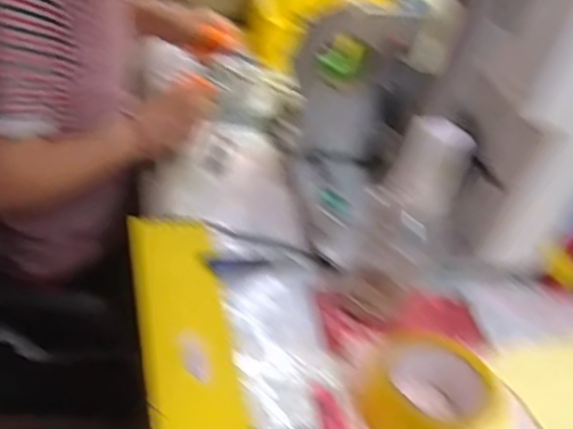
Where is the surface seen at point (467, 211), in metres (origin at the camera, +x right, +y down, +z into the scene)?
(0.183, 0.001, 0.777)

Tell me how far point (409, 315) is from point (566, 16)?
0.286 meters

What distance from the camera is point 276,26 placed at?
1.133 metres

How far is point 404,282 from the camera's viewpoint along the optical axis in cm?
70.8

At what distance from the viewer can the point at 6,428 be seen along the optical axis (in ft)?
3.608

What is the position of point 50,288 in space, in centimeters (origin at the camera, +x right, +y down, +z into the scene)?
(-31.9, 9.9, 88.7)

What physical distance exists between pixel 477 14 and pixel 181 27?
19.42 inches

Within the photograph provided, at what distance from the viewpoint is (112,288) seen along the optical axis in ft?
2.994

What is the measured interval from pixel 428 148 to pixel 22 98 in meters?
0.413

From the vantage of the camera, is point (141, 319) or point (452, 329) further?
point (452, 329)

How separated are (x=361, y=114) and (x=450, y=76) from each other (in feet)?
0.715

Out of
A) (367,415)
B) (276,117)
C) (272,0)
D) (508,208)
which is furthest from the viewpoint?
(272,0)

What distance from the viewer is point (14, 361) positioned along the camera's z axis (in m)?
0.902

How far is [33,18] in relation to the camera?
0.686m

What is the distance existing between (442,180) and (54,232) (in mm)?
476

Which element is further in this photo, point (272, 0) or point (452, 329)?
point (272, 0)

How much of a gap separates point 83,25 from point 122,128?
170mm

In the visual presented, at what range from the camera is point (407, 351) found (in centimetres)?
63.8

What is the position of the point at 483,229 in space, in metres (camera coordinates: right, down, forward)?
(0.201, 0.020, 0.782)

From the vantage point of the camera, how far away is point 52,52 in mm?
714

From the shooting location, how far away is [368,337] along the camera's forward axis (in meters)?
0.688

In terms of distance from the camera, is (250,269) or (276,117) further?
(276,117)

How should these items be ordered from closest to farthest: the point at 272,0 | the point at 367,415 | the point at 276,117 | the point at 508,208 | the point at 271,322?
the point at 367,415 → the point at 271,322 → the point at 508,208 → the point at 276,117 → the point at 272,0
